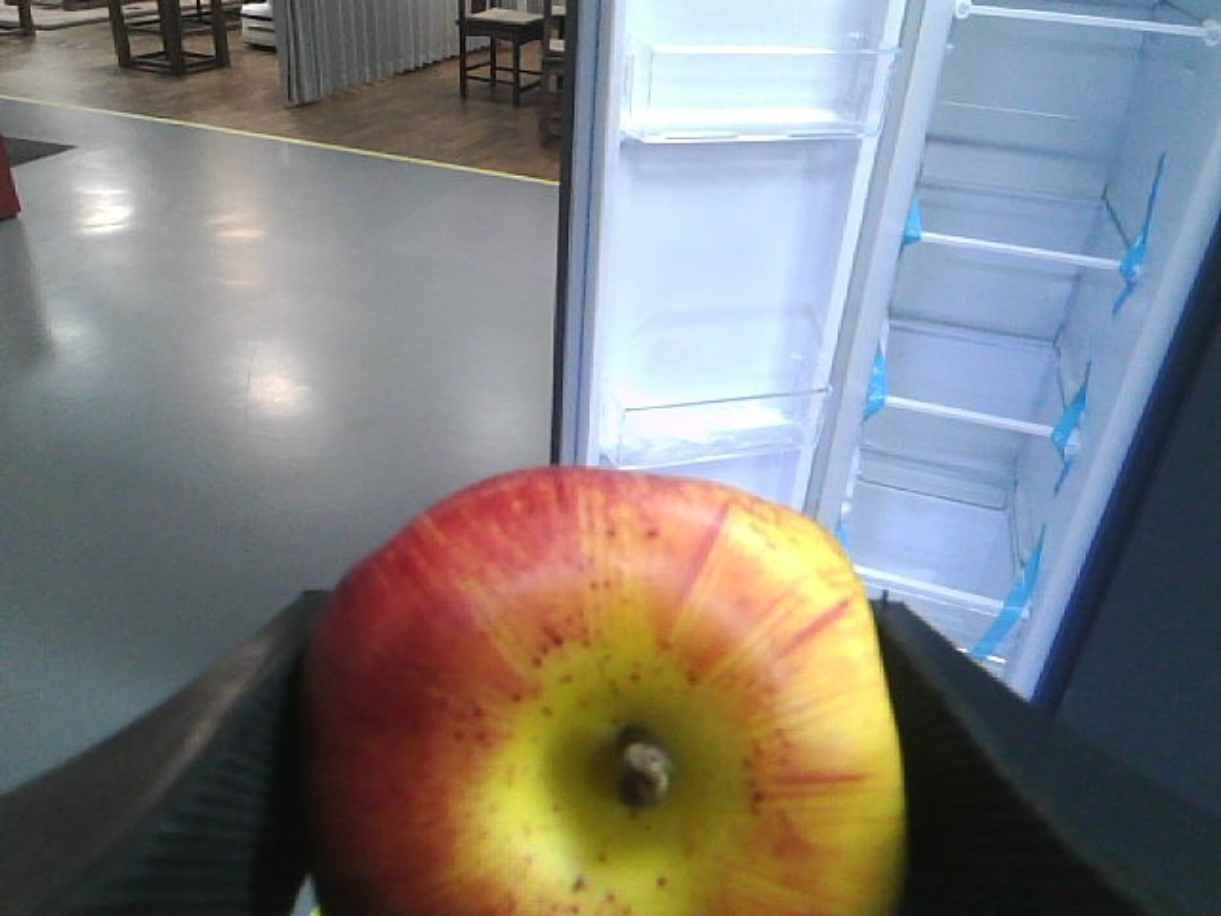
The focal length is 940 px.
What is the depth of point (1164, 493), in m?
1.154
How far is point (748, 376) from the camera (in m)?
1.173
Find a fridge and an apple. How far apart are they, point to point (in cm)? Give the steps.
Fridge: at (884, 243), depth ≈ 114.6 cm
Apple: at (596, 691), depth ≈ 9.4 cm
Difference across the image ≈ 41.7 cm
Depth difference = 114.6 - 9.4 = 105.2 cm
Total distance = sqrt(difference across the image^2 + depth difference^2) = sqrt(41.7^2 + 105.2^2) = 113.2 cm
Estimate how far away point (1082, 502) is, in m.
1.283
